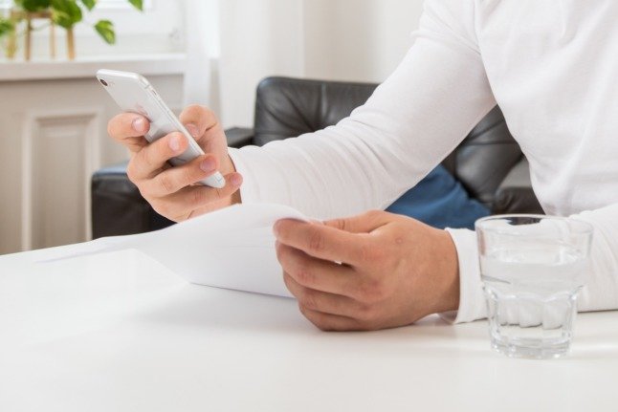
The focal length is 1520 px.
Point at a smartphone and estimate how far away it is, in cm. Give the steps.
Pixel: (154, 112)
Edges: (108, 70), (223, 185)
Apparent span = √((223 − 108)² + (185 − 70)²) = 163 px
True span ≈ 13.7 cm
Depth = focal length × true span ÷ apparent span = 1520 × 13.7 ÷ 163 = 127.8 cm
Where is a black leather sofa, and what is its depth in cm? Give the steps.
Pixel: (318, 112)
Edges: (96, 173), (517, 146)
Apparent span = √((517 − 96)² + (173 − 146)²) = 422 px
True span ≈ 88.9 cm
Depth = focal length × true span ÷ apparent span = 1520 × 88.9 ÷ 422 = 320.2 cm
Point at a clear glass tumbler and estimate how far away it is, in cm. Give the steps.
Pixel: (533, 280)
Edges: (529, 357), (535, 215)
Apparent span = √((535 − 529)² + (357 − 215)²) = 142 px
True span ≈ 10.1 cm
Depth = focal length × true span ÷ apparent span = 1520 × 10.1 ÷ 142 = 108.1 cm
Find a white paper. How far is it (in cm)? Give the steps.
Pixel: (213, 248)
Edges: (49, 259), (305, 219)
Apparent span = √((305 − 49)² + (259 − 219)²) = 259 px
True span ≈ 20.7 cm
Depth = focal length × true span ÷ apparent span = 1520 × 20.7 ÷ 259 = 121.5 cm
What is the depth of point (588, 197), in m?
1.483
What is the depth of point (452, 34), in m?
1.587
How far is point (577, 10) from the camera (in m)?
1.489
